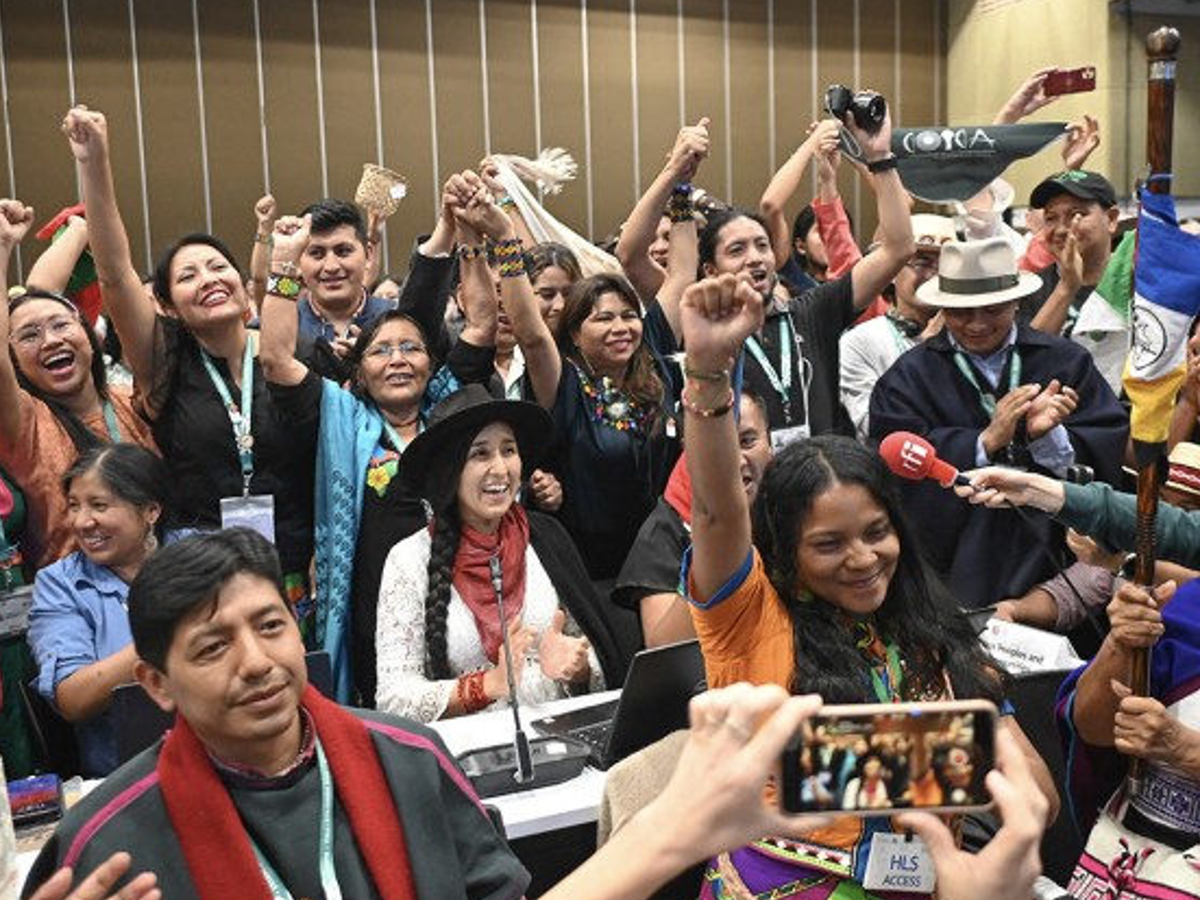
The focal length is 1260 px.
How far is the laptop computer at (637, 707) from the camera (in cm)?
239.1
